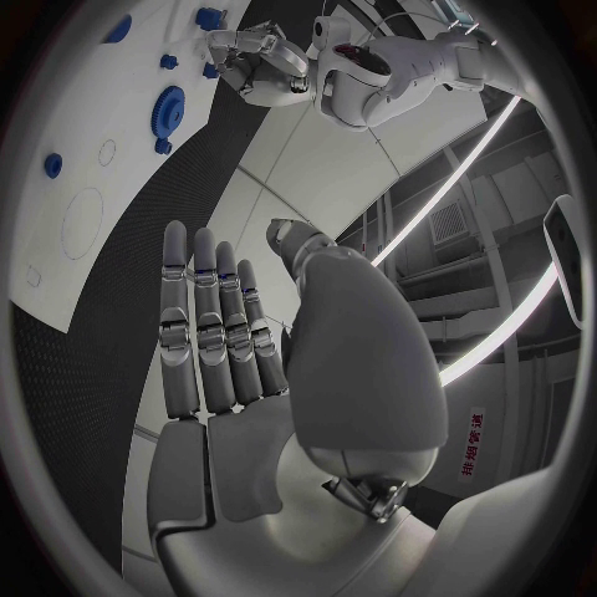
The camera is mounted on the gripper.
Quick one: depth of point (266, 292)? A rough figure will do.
Its depth is about 198 cm.
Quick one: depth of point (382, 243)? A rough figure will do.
Its depth is about 295 cm.
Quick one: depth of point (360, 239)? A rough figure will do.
Its depth is about 402 cm.
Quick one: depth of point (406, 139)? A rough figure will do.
Its depth is about 104 cm.
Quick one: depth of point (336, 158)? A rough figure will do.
Its depth is about 131 cm.
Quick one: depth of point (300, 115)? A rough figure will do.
Its depth is about 107 cm.
